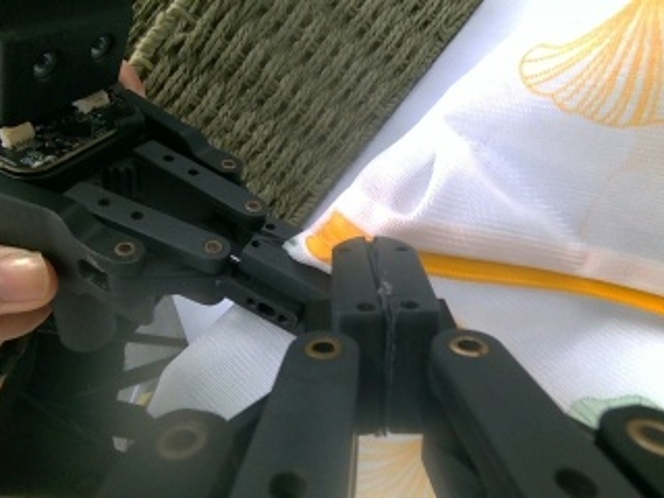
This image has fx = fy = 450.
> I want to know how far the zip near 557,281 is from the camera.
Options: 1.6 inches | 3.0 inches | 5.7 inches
5.7 inches
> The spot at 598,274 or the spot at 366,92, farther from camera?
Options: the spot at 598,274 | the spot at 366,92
the spot at 366,92
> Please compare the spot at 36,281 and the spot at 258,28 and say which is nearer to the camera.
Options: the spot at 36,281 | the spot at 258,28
the spot at 36,281
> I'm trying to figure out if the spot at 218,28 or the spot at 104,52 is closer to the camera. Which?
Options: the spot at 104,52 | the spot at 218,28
the spot at 104,52
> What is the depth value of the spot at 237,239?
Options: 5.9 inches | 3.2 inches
5.9 inches
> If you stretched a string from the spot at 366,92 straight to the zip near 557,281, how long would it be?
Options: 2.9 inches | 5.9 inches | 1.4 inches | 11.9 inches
5.9 inches
